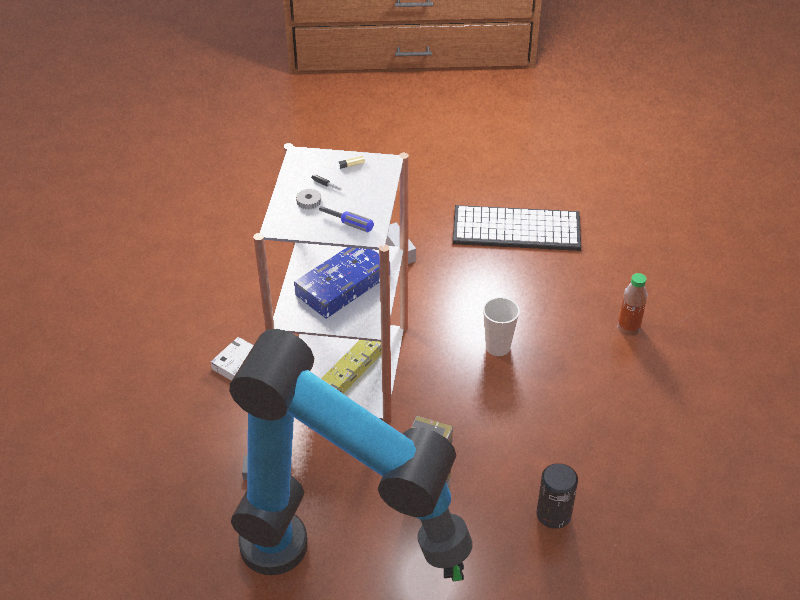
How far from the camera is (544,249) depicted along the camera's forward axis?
2.652 m

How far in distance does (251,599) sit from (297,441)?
1.170ft

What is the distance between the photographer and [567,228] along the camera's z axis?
2678 mm

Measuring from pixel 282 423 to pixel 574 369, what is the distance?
838mm

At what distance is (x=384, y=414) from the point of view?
226.8cm

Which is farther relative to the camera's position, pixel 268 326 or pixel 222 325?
pixel 222 325

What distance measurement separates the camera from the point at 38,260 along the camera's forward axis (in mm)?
2631

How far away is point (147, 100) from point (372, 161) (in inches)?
46.49

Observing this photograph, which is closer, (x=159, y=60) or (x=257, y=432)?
(x=257, y=432)

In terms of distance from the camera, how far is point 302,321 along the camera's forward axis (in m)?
2.156

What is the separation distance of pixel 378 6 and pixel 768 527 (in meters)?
1.677

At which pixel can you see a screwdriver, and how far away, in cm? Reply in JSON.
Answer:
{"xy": [351, 219], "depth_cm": 197.5}

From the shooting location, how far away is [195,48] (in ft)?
10.678

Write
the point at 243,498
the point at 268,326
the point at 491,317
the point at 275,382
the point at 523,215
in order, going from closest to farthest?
the point at 275,382, the point at 243,498, the point at 268,326, the point at 491,317, the point at 523,215

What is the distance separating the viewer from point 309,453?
7.338ft

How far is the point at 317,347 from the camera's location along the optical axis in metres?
2.427

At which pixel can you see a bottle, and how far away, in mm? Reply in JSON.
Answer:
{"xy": [633, 306], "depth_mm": 2394}

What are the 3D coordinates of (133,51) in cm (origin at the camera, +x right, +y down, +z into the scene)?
(-76.6, -71.4, 324.5)

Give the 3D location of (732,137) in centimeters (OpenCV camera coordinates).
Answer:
(86.9, -42.5, 295.2)
